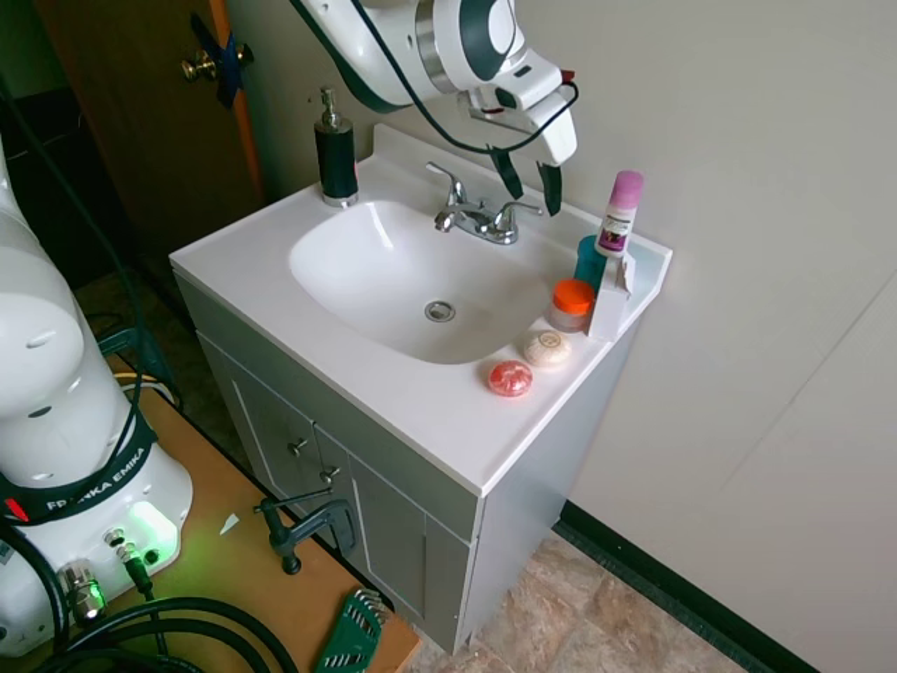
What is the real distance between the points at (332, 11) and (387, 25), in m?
0.062
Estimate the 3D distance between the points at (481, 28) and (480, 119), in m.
0.221
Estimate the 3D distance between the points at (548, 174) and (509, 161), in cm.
10.0
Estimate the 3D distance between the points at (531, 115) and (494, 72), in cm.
8.4
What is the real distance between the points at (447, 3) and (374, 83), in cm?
10.9
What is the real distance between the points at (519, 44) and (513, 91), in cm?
6.1
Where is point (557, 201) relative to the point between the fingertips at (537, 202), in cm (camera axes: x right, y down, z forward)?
1.9, 1.0, -4.9
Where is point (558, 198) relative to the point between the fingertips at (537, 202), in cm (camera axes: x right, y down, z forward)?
2.0, 0.7, -5.1
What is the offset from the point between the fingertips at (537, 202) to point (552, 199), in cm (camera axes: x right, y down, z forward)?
1.2, 1.0, -5.6
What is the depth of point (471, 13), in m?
0.518
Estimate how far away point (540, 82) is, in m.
0.615
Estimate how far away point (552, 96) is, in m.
0.632
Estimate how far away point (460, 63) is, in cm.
54.1
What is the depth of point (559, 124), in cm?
63.8
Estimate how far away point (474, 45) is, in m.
0.528
